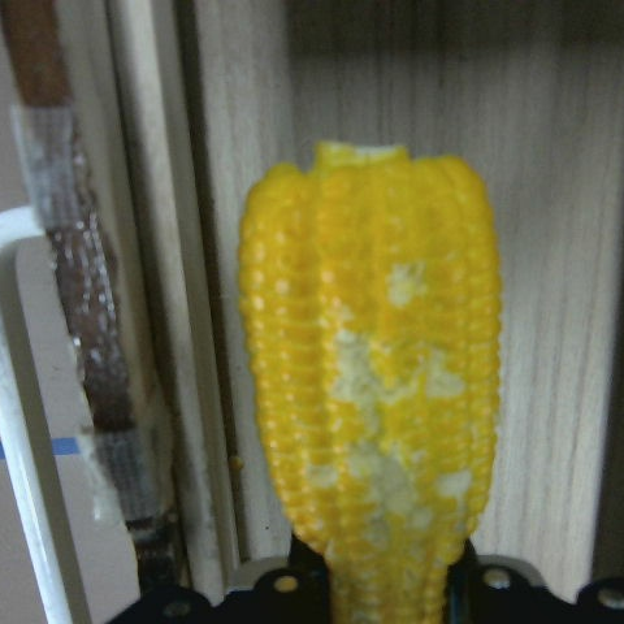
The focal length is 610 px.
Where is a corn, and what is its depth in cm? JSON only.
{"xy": [369, 256], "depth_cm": 10.2}
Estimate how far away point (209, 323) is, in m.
0.183
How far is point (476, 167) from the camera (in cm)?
18.3
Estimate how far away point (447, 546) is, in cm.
12.0
